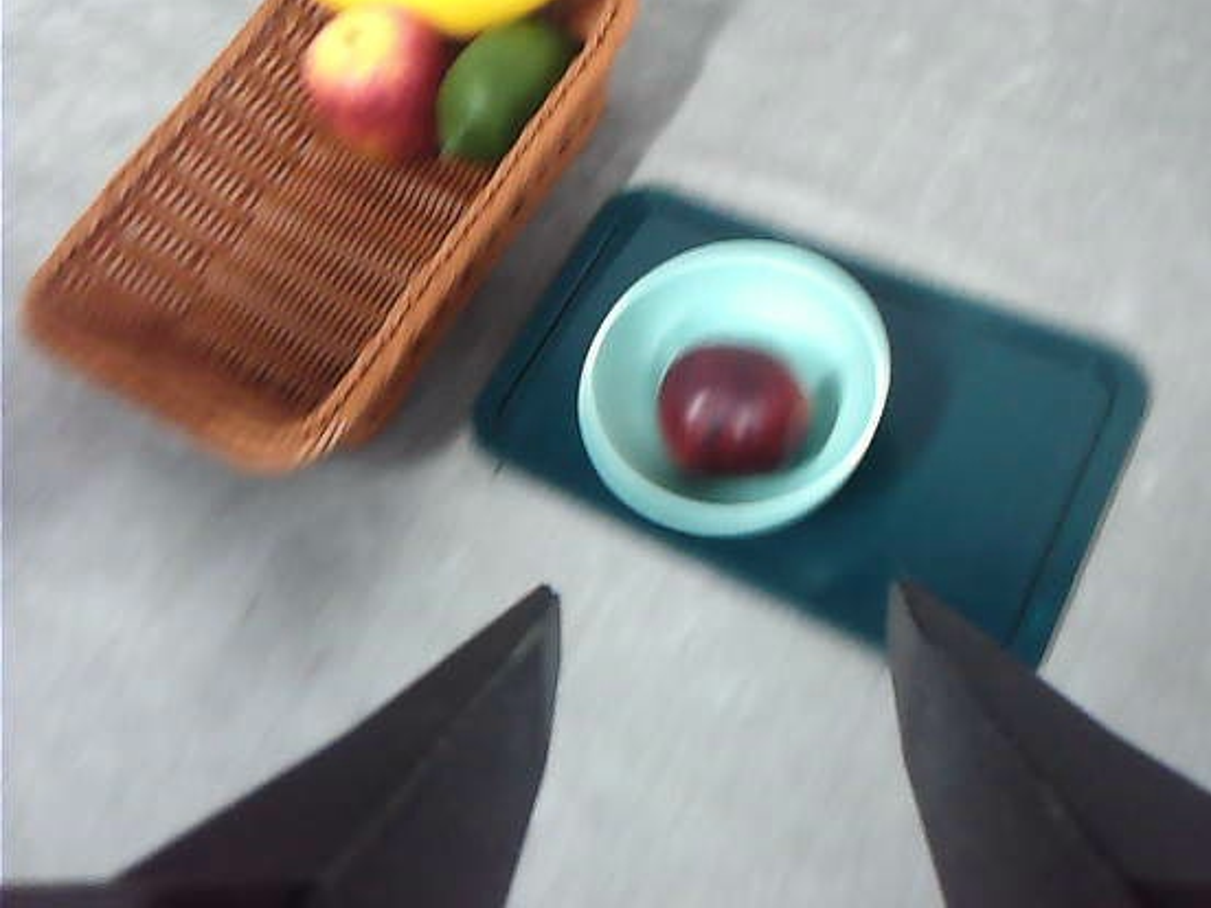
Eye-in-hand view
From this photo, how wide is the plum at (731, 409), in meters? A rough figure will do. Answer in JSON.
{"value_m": 0.06}
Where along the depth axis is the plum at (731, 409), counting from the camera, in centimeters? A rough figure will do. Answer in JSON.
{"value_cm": 38}
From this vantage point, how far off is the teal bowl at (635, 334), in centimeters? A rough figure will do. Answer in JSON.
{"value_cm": 41}
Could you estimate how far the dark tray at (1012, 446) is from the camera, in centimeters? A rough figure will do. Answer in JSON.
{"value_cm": 41}
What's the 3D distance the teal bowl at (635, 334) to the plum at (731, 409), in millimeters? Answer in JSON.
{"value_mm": 62}
